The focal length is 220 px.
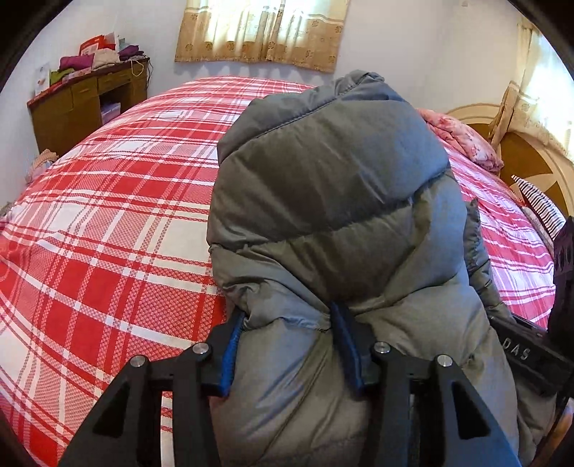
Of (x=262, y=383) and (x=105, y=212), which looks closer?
(x=262, y=383)

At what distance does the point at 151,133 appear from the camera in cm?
29.1

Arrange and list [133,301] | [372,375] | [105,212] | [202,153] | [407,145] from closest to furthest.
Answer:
[372,375], [407,145], [133,301], [105,212], [202,153]

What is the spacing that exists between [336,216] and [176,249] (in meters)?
0.131

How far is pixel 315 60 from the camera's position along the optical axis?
1.349m

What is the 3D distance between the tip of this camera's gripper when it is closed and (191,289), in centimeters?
7.3

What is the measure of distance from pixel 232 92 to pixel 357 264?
729 millimetres

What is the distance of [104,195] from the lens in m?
0.180

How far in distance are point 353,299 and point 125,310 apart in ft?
0.500

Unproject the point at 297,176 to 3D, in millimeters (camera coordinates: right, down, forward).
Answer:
(3, -31, 99)

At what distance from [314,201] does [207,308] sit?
101 mm

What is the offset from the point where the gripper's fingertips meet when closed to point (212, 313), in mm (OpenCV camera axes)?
(-53, 12, 8)

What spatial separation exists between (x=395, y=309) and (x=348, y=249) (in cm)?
3.9

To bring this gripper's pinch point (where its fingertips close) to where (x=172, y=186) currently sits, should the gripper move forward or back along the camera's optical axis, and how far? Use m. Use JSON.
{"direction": "forward", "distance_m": 0.082}

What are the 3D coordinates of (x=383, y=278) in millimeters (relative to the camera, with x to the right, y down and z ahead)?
(46, 17, 101)

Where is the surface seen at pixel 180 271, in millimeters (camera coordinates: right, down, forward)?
(-83, 20, 152)

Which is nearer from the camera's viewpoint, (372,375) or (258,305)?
(372,375)

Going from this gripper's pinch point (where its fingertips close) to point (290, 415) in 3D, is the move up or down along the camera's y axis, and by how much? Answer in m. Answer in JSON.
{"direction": "down", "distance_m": 0.041}

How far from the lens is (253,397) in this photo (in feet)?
0.249

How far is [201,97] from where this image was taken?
1.612 feet

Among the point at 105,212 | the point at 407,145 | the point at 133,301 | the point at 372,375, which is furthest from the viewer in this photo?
the point at 105,212

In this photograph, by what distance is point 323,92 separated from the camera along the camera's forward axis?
0.311ft

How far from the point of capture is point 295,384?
0.086m

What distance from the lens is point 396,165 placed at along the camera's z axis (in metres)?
0.092

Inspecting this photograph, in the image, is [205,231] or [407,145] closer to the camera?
[407,145]

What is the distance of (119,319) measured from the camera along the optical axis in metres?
0.115

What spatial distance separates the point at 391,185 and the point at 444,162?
40mm
